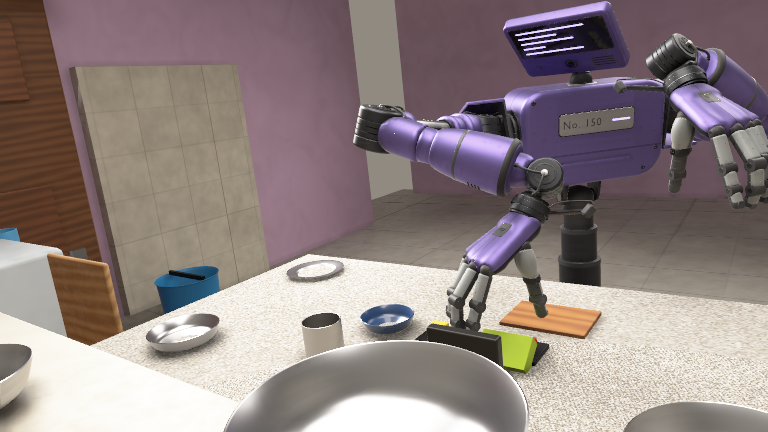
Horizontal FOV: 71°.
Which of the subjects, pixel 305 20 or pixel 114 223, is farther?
pixel 305 20

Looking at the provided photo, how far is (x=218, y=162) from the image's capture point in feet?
14.191

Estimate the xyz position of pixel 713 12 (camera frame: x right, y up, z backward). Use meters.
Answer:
(3.237, 1.999, -5.251)

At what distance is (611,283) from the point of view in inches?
143.15

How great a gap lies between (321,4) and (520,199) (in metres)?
4.733

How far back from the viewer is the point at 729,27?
17.078ft

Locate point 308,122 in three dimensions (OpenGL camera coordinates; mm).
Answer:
(-743, 920, -5262)

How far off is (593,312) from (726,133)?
0.541 m

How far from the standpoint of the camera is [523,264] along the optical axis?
46.01 inches

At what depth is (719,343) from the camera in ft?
3.930

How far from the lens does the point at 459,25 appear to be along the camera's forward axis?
6.816 metres

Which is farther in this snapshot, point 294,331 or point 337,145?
point 337,145

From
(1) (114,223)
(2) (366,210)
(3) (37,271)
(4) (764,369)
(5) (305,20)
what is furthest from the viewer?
(2) (366,210)

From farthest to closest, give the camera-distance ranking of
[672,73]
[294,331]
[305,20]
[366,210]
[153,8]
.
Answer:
1. [366,210]
2. [305,20]
3. [153,8]
4. [294,331]
5. [672,73]

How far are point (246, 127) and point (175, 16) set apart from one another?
993mm

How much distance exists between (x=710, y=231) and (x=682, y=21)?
7.541 feet

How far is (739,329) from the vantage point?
125.0 cm

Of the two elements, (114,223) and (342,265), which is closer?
(342,265)

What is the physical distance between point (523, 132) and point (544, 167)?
56.2cm

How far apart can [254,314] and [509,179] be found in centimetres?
92.0

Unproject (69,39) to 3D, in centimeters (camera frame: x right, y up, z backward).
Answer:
(-204.2, 114.6, -347.0)

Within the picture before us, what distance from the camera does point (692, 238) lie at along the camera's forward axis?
4.395 m

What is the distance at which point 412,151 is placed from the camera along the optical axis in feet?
4.305
